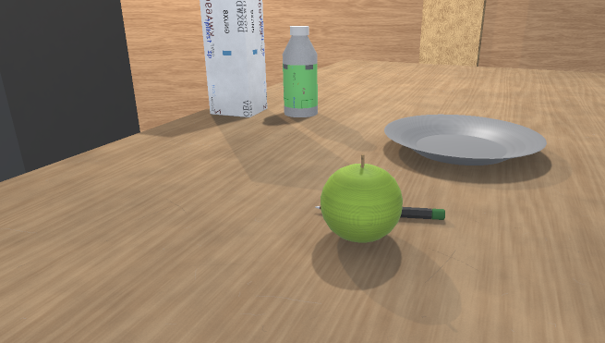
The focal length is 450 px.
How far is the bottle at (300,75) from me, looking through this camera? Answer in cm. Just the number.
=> 70.3
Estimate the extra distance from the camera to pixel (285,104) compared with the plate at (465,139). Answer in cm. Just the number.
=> 14.2
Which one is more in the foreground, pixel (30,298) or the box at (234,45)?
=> pixel (30,298)
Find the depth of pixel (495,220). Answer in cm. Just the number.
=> 38.1
